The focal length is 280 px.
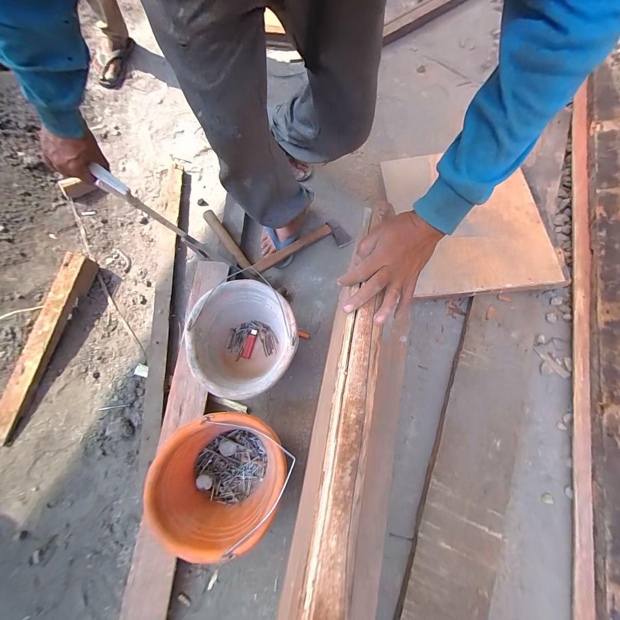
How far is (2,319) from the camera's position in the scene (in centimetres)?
74.3

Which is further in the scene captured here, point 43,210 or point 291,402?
point 43,210

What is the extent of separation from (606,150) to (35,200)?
1.739 metres

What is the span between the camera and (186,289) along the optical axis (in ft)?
2.755

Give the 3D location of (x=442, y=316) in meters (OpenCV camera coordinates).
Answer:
(0.386, 0.019, 0.817)

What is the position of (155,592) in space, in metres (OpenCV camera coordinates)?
(-0.323, 0.589, 0.584)

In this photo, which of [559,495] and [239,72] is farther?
[559,495]

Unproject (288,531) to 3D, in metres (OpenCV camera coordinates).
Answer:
(-0.049, 0.509, 0.642)

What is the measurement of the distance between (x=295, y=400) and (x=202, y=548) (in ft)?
1.123

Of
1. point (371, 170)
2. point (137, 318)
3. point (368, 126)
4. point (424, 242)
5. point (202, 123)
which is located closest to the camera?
point (424, 242)

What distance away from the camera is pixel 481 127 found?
0.985 feet

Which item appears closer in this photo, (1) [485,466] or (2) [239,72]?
(2) [239,72]

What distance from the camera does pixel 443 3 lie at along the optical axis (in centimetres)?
127.2

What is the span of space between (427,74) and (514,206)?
0.745 m

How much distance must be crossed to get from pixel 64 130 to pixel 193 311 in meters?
0.383

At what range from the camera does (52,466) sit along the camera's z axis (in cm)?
67.0

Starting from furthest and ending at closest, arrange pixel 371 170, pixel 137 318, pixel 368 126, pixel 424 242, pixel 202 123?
1. pixel 371 170
2. pixel 137 318
3. pixel 368 126
4. pixel 202 123
5. pixel 424 242

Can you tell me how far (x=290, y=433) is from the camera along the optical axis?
71.3 centimetres

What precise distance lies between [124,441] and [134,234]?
23.86 inches

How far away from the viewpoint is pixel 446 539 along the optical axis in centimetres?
61.9

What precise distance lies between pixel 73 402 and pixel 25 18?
0.740 metres

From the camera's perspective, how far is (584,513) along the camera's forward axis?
0.637 metres

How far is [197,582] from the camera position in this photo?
0.620m
